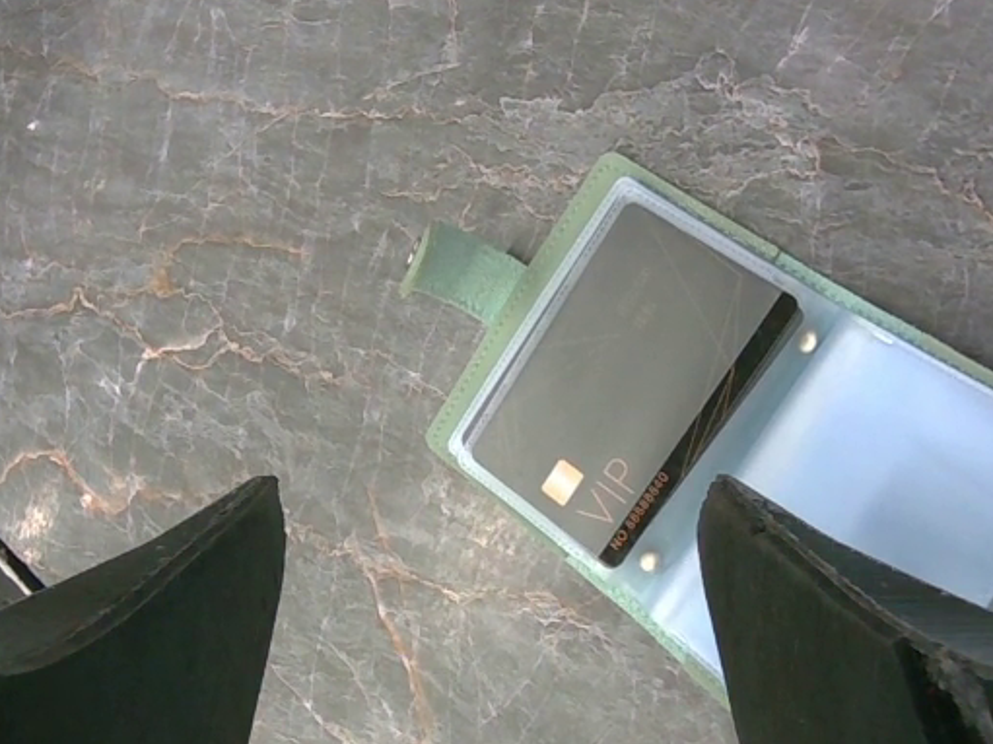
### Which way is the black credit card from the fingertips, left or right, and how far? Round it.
2 inches right

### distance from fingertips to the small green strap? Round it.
4 inches

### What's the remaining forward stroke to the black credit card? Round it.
3 inches

